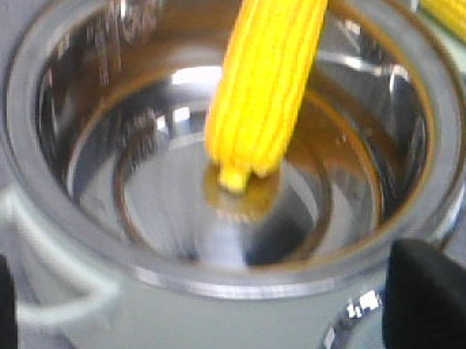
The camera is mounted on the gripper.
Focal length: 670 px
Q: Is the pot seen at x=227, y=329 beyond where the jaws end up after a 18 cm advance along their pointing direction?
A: No
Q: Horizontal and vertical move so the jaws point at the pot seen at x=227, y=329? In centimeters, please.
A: Right: 1.6 cm; down: 11.4 cm
